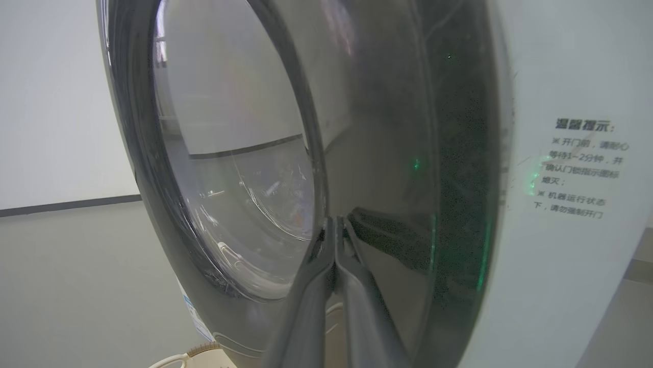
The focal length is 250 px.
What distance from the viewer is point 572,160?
0.095 m

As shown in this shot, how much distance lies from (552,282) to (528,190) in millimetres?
44

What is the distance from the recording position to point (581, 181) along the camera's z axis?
3.73 inches

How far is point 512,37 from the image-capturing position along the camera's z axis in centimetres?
9.7

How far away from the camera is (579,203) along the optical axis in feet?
0.319

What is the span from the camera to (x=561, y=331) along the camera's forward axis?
4.30 inches

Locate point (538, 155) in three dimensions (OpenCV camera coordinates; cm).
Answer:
(9.0, -1.2, 10.3)

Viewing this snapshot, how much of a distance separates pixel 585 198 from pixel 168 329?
0.743 m

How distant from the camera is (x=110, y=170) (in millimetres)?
1192

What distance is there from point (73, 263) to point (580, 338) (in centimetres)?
116.5

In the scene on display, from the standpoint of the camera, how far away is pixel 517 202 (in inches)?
4.41

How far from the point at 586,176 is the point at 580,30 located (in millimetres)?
54

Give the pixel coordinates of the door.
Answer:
(387, 128)

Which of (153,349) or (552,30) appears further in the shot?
(153,349)

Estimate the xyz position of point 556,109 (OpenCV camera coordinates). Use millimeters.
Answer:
(90, -29, 94)

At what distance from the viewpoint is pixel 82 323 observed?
0.567 meters

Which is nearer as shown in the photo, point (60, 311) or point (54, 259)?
point (60, 311)

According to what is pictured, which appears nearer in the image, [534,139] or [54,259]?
[534,139]
